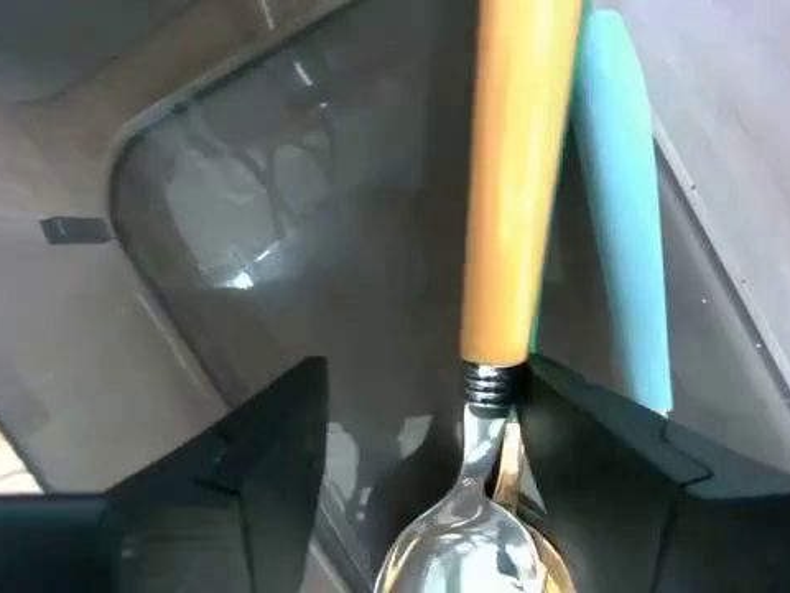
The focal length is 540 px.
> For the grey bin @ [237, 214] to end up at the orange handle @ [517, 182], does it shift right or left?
right
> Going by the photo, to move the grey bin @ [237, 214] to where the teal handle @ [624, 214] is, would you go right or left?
right
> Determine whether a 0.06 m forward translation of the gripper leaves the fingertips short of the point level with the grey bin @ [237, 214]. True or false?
False.
